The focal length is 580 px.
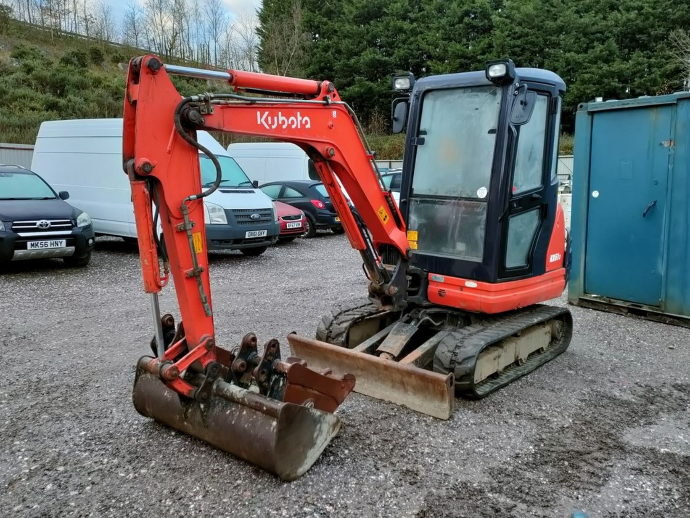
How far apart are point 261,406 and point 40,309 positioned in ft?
16.5

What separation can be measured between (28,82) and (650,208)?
1013 inches

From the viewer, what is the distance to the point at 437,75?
4853 mm

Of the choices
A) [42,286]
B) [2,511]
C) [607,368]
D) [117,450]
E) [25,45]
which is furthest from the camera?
[25,45]

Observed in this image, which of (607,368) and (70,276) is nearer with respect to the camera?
(607,368)

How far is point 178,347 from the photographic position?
11.5 feet

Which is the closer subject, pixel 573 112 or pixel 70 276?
pixel 70 276

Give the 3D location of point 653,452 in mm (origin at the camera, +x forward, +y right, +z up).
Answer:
(3735, 1962, -1228)

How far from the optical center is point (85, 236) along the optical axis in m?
9.33

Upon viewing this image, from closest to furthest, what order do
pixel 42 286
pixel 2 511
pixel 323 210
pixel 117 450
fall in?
pixel 2 511, pixel 117 450, pixel 42 286, pixel 323 210

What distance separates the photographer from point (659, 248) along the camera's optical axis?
6.79 m

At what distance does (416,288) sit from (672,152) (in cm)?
386

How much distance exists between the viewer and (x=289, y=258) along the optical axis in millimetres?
11209

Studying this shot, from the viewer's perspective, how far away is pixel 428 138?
196 inches

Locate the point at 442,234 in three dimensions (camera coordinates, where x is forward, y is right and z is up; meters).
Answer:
(4.92, 0.83, 0.21)

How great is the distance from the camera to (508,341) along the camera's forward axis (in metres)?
4.90

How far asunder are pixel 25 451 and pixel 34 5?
1435 inches

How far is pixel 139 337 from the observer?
238 inches

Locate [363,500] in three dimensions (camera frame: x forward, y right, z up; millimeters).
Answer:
(3152, 97, -1289)

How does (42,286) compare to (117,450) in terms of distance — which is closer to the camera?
(117,450)

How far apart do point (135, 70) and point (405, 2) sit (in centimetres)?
3209

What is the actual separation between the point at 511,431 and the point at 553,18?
29688 mm

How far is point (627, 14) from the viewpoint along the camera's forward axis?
27.3 m
